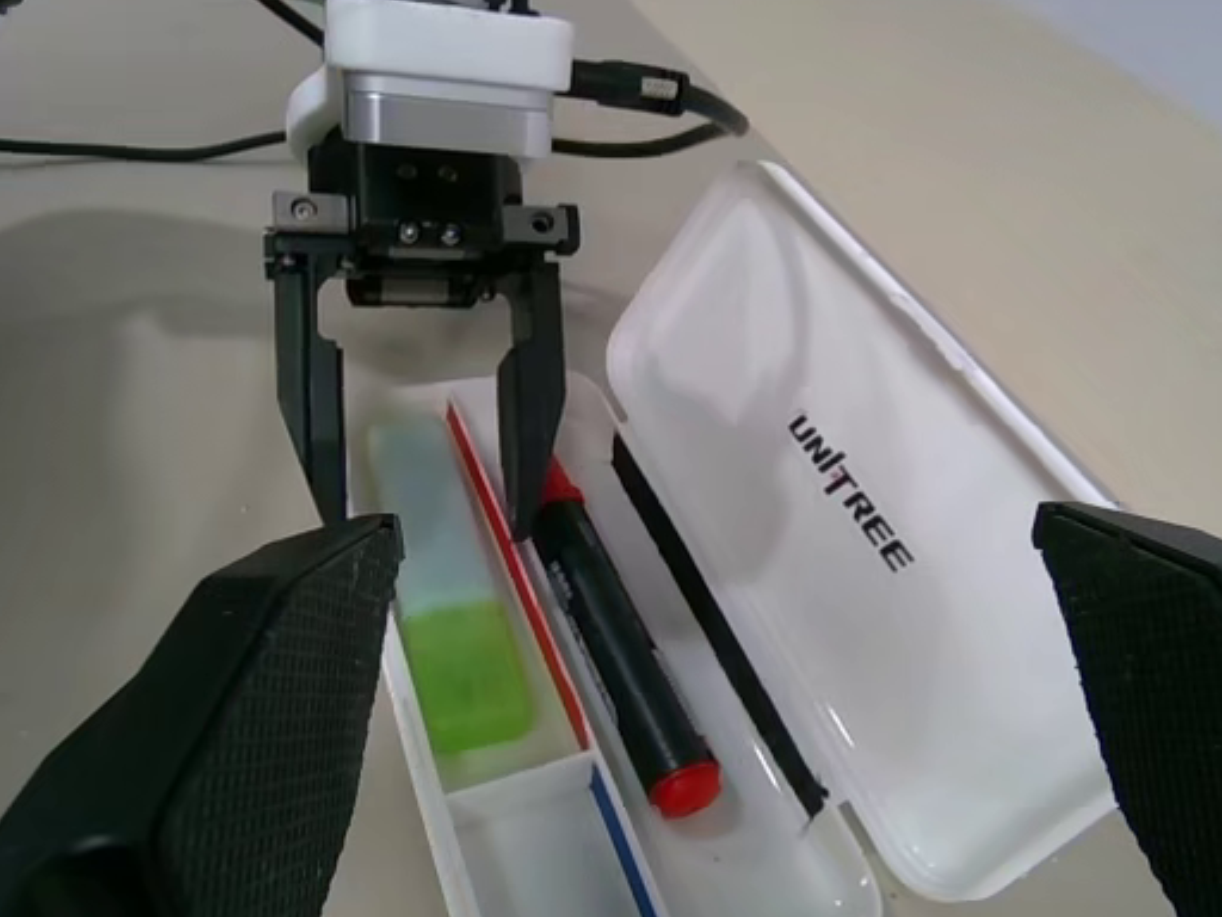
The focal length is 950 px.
- distance between the green-capped marker at (440, 614) and the red marker at (621, 667) (metres): 0.05
- the green-capped marker at (440, 614) depth from viewpoint (metres): 0.25
